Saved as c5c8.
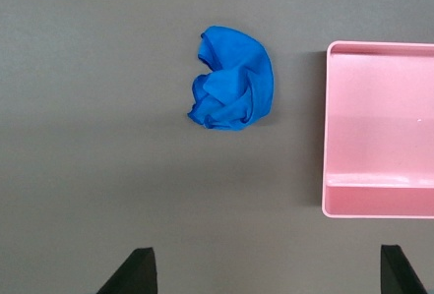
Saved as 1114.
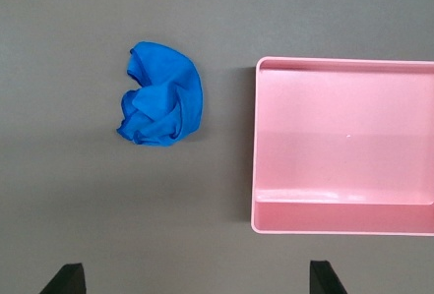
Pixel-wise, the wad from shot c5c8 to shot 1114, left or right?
Left
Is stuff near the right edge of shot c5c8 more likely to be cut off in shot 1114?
No
